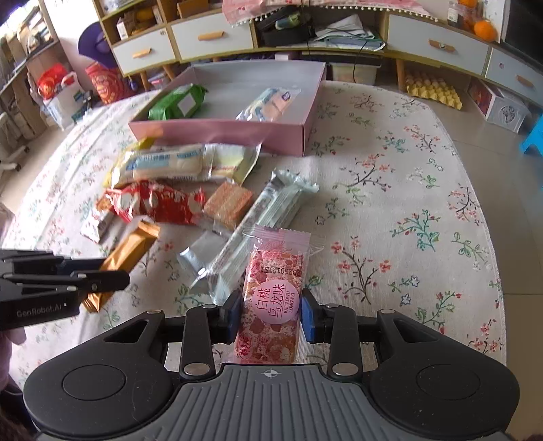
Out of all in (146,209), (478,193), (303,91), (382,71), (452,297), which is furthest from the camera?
(382,71)

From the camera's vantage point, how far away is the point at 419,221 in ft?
0.71

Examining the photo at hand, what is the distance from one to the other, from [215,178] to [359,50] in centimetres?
93.5

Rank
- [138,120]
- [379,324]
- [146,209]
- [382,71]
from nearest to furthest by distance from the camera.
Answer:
[379,324]
[146,209]
[138,120]
[382,71]

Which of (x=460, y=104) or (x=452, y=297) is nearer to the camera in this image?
(x=452, y=297)

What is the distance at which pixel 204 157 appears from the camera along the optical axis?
0.880 ft

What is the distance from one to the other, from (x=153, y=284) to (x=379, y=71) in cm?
130.0

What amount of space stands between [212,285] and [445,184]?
0.858 ft

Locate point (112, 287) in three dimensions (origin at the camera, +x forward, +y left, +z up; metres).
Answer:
(0.170, 0.127, -0.043)

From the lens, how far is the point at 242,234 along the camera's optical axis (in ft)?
0.65

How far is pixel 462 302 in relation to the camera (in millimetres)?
167

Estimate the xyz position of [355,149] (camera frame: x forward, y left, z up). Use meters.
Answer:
(0.278, -0.099, 0.101)

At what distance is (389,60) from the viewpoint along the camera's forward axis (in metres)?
0.88

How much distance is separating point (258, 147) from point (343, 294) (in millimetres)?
185

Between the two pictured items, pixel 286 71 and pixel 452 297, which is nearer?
pixel 452 297

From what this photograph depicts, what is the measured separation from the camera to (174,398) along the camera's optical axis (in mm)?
46

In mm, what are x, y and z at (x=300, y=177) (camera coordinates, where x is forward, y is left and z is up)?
(244, -27, 56)

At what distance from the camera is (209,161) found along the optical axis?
267 mm

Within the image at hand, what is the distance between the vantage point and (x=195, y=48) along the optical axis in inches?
34.86

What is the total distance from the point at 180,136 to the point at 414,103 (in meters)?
0.37

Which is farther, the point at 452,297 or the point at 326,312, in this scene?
the point at 452,297

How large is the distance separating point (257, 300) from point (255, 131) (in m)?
0.20

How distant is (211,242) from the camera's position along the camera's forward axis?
0.22m
